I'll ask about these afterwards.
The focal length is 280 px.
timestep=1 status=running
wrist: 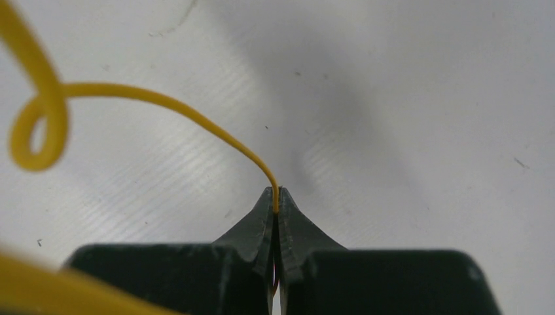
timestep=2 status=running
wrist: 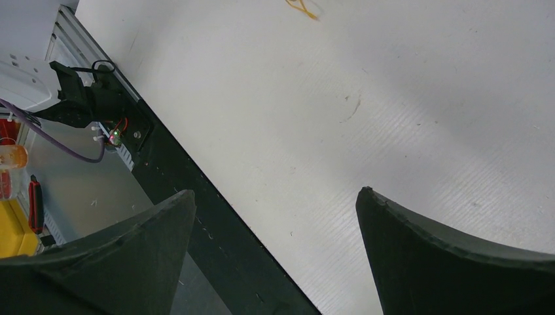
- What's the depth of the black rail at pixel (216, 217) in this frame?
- Somewhere near 0.454 metres.
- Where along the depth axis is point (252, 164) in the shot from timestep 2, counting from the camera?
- Around 0.412 metres.
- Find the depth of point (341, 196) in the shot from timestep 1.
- I'd estimate 0.191 metres.
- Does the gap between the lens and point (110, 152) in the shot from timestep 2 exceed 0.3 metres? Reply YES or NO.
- YES
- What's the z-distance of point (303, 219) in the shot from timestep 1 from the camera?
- Roughly 0.099 metres.
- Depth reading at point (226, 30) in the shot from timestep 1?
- 0.159 metres, roughly.
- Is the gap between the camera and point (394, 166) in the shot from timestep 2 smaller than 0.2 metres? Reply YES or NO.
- NO
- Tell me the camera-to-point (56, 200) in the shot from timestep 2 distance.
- The camera is 0.714 metres from point (56, 200) in the shot from timestep 2.
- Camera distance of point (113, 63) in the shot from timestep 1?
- About 0.163 metres from the camera.
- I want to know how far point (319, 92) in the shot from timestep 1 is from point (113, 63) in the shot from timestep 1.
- roughly 0.122 metres
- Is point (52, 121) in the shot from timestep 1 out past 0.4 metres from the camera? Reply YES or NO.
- NO
